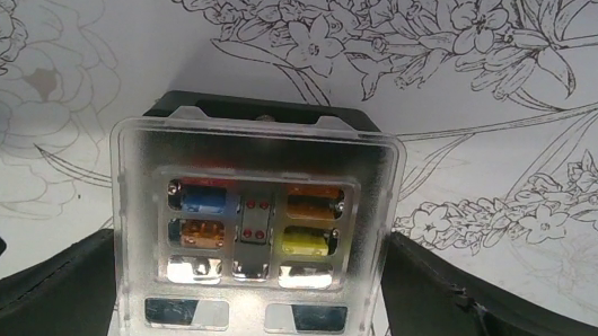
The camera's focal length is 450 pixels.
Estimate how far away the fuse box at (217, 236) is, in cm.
13.7
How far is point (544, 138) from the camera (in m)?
0.181
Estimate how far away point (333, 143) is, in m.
0.125
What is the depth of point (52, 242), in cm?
20.4
